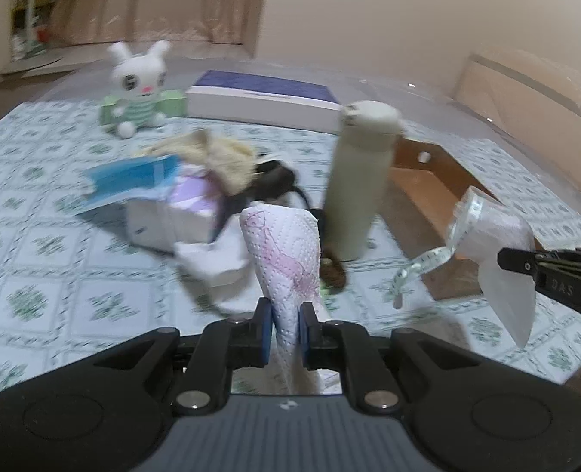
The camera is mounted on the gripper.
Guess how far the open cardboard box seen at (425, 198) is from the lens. 54.4 centimetres
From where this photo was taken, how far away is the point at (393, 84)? 141.3 centimetres
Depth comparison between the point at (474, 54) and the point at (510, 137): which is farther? the point at (474, 54)
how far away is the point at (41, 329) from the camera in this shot 22.4 centimetres
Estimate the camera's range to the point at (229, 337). 9.2 centimetres
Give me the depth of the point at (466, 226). 22.9 centimetres
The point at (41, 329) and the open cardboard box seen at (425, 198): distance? 59.4 centimetres
